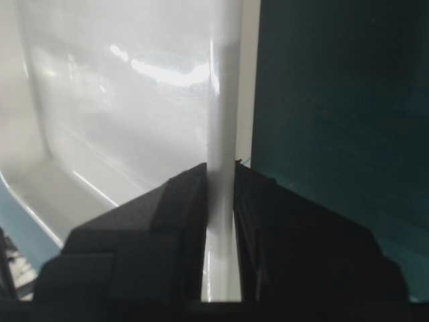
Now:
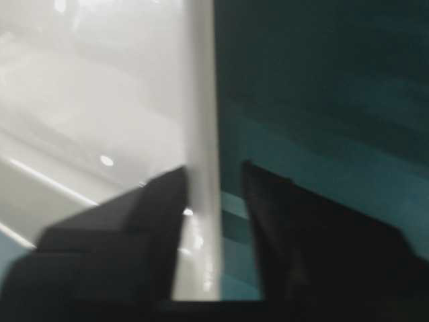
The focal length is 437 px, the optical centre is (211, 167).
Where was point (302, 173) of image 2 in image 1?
[346, 198]
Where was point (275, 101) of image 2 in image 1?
[321, 106]
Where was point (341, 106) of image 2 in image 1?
[398, 118]
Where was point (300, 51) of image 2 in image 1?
[354, 45]
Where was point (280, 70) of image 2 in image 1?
[330, 68]
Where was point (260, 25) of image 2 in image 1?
[312, 13]
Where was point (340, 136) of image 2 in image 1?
[394, 156]
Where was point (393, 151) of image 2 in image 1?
out of view
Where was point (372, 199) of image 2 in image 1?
[428, 244]
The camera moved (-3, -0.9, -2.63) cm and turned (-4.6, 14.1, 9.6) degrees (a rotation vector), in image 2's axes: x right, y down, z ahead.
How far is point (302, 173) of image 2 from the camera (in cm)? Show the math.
In image 1: (346, 198)
Lens distortion: small
With the camera's turn undone = (346, 198) rotated by (4.6, -14.1, -9.6) degrees = (235, 149)
Disparity in x = 235 - 302 = -67 px
Pixels from centre = 235 - 211 = 24 px
Depth = (focal length × move right - pixels from centre × move ahead) / disparity = (437 × (-3) - 24 × (-2.63)) / (-67) = (-1311 - (-63.12)) / (-67) = -1247.88 / (-67) = 18.6 cm
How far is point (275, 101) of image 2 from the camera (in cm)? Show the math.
In image 1: (321, 106)
Lens distortion: small
With the camera's turn undone = (321, 106) rotated by (4.6, -14.1, -9.6) degrees = (198, 63)
Disparity in x = 198 - 275 = -77 px
Pixels from centre = 198 - 211 = -13 px
Depth = (focal length × move right - pixels from centre × move ahead) / disparity = (437 × (-3) - (-13) × (-2.63)) / (-77) = (-1311 - 34.19) / (-77) = -1345.19 / (-77) = 17.5 cm
